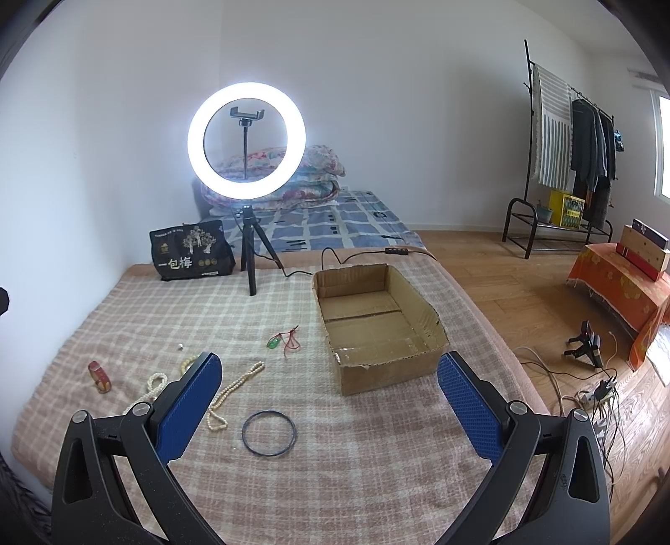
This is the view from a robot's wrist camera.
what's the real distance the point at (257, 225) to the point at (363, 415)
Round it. 0.46m
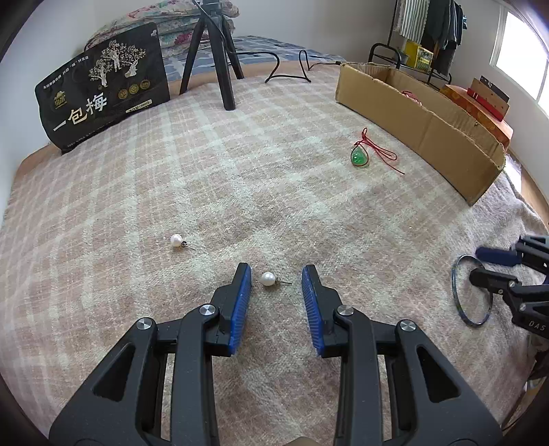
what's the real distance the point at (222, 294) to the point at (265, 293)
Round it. 0.03m
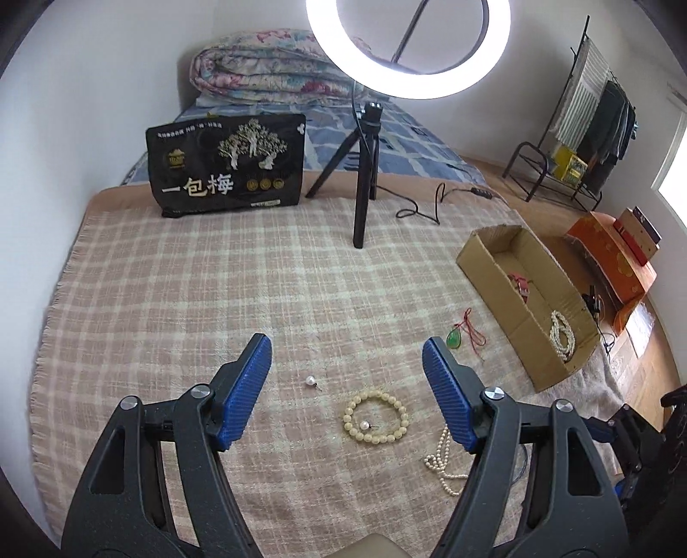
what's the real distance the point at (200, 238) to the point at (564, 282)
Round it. 0.58m
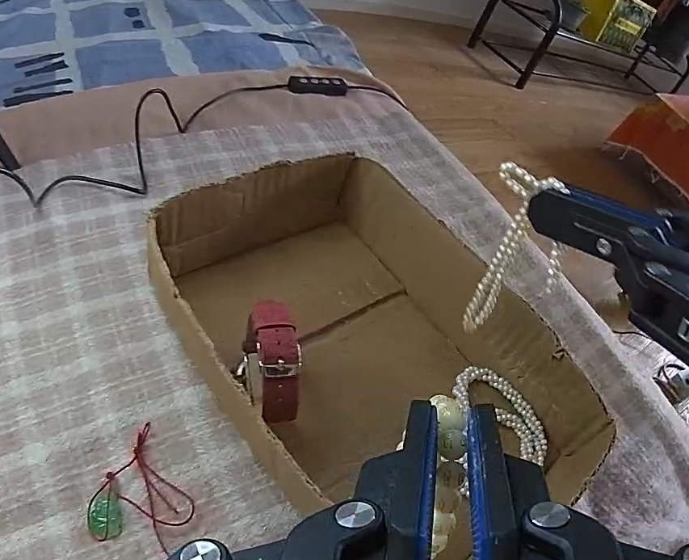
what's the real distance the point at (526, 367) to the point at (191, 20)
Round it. 0.62m
